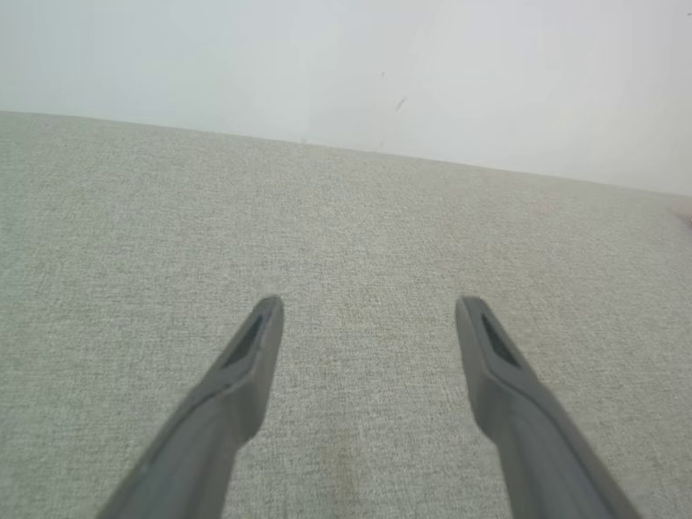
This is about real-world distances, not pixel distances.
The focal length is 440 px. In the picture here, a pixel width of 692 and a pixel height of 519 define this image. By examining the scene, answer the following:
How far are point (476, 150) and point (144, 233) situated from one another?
0.518m

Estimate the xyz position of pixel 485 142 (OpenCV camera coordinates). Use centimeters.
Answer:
(20.4, -17.1, 63.1)

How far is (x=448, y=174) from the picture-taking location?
40.2cm

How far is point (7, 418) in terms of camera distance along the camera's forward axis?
154 millimetres

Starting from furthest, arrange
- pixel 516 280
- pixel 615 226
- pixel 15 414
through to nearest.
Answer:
pixel 615 226
pixel 516 280
pixel 15 414

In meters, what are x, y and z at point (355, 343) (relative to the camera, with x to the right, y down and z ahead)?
(0.004, 0.040, 0.205)

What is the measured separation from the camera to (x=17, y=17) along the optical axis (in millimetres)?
449

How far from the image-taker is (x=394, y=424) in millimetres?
178

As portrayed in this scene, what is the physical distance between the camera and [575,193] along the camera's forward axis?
43.4cm

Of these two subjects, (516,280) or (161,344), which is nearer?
(161,344)

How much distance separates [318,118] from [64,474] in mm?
500

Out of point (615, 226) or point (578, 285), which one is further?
point (615, 226)

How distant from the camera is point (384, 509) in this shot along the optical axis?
15.4 cm

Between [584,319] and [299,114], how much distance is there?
430mm

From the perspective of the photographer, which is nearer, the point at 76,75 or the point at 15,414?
the point at 15,414

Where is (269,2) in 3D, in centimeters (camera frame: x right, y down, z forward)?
(-8.5, -28.5, 48.1)

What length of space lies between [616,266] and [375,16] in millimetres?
388

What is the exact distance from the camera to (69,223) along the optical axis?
0.238m

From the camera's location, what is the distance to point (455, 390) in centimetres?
19.6

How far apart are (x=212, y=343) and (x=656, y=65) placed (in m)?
0.728

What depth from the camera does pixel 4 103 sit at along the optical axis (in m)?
0.496

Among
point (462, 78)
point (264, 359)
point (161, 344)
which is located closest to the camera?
point (264, 359)

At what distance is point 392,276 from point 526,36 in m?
0.473
